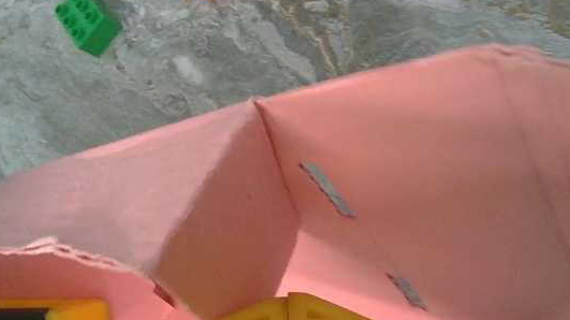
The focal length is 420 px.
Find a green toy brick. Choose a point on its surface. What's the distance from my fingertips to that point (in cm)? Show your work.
Where the fingertips would meet: pixel (287, 317), depth ≈ 9.3 cm
Green toy brick: pixel (89, 23), depth ≈ 31.1 cm
Forward = object depth − fingertip depth = 31.1 − 9.3 = 21.8 cm
Right of the fingertips ≈ -14.5 cm
Down from the fingertips ≈ -13.6 cm
Straight-line distance = √(forward² + right² + down²) = √(21.8² + (-14.5)² + (-13.6)²) = 29.5 cm
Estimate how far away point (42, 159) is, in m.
0.336
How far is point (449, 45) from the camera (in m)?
0.220
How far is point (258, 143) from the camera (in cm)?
8.9
